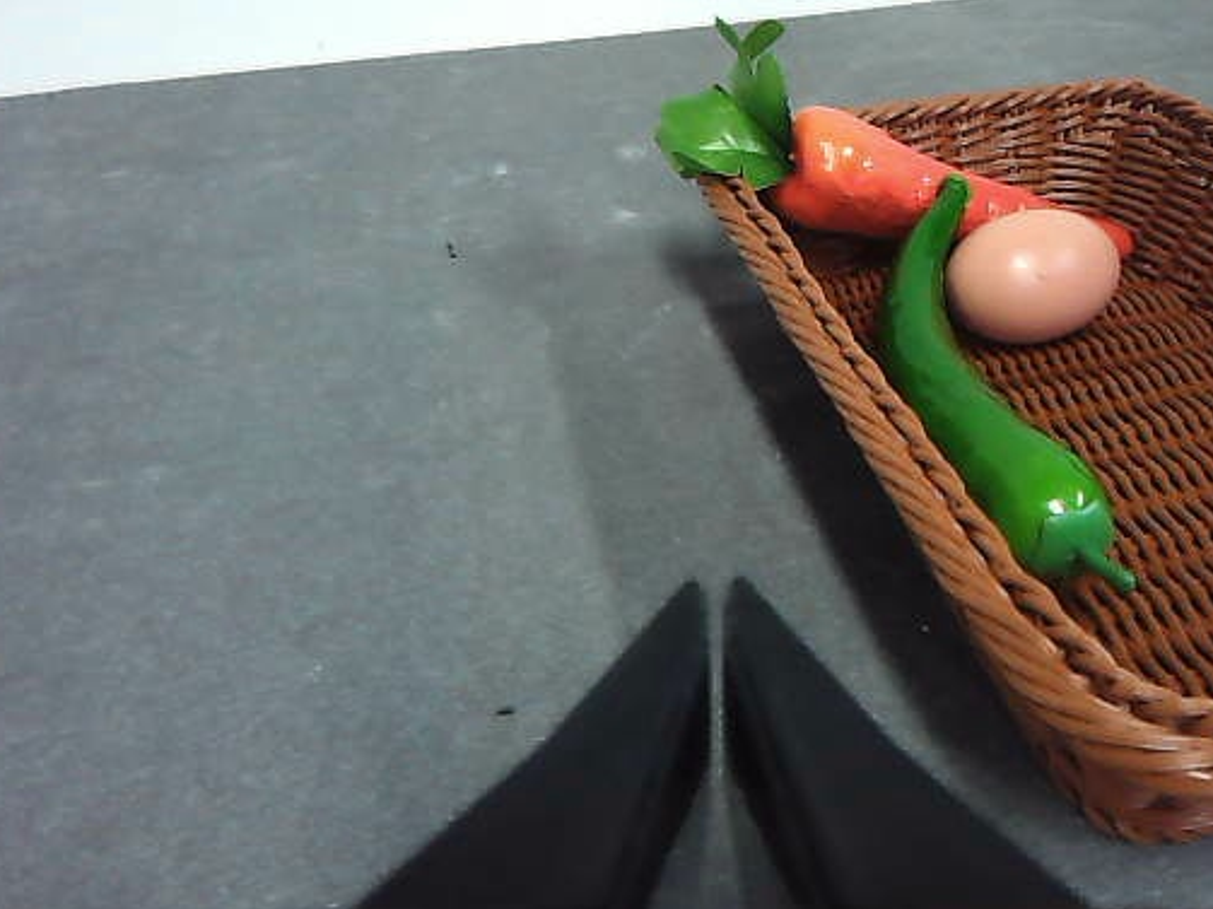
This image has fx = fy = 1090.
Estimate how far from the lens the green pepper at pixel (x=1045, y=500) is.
approximately 25.6 cm
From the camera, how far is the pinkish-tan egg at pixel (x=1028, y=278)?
approximately 35.2 cm
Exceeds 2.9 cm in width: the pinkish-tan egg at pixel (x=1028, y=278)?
yes
